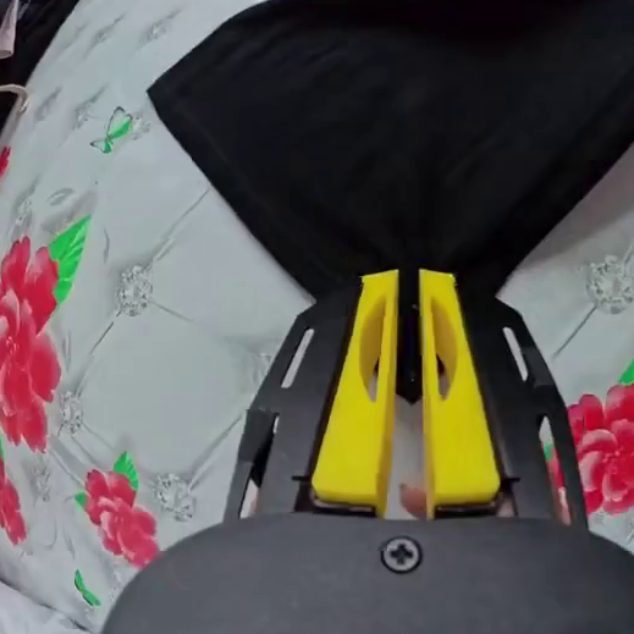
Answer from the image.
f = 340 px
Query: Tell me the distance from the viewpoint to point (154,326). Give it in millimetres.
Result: ~237 mm
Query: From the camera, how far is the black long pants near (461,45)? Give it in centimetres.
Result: ~18.2 cm
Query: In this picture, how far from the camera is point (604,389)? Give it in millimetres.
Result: ~152 mm
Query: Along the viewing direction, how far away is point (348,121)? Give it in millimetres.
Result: ~203 mm
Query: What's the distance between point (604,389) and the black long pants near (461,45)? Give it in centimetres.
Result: ~25.3 cm
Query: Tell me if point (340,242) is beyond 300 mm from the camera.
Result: no
